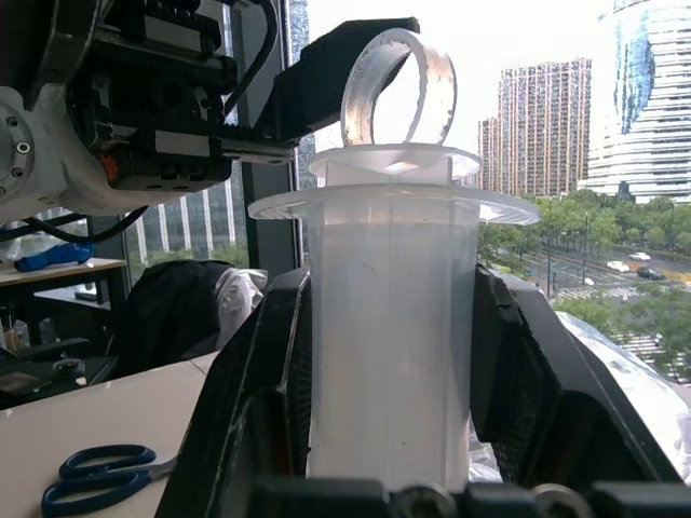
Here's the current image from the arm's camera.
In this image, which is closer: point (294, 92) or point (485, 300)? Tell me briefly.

The closer one is point (485, 300).

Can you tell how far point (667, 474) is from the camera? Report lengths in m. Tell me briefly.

Close to 0.06 metres.

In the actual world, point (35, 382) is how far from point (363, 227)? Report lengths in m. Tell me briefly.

roughly 0.93 metres

